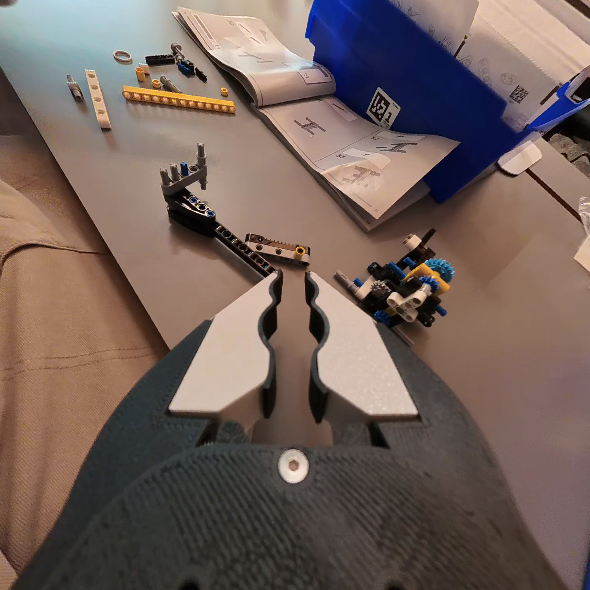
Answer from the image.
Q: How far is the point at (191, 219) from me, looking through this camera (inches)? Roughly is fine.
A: roughly 7 inches
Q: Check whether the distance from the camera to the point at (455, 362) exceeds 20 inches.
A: no
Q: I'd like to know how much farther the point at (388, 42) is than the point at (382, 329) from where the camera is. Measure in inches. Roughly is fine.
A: roughly 7 inches
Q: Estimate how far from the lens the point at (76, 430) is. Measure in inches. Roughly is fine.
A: roughly 5 inches
